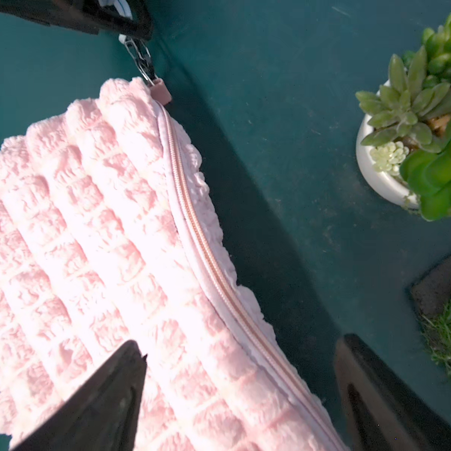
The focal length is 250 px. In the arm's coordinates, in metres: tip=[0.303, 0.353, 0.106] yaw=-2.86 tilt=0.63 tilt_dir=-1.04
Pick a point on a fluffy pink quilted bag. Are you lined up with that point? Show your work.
Fluffy pink quilted bag: at (74, 241)
Going straight down, the gripper lands at: (243, 334)
Gap right in the image ≈ -0.100 m
Gap up in the image ≈ 0.042 m
Image right, in the arm's axes = (cos(yaw), sin(yaw)) = (cos(-2.86), sin(-2.86)) = (-0.961, -0.278)
Image up, in the arm's axes = (-sin(yaw), cos(yaw)) = (0.278, -0.961)
Move = gap right × image right + gap up × image up = -0.100 × (-0.961, -0.278) + 0.042 × (0.278, -0.961) = (0.108, -0.013) m
Target = tip + move = (0.303, 0.353) + (0.108, -0.013) = (0.411, 0.340) m
Length of the move = √(0.108² + (-0.013)²) = 0.109 m
Lined up (within 0.02 m)? 0.109 ≥ 0.02, so no
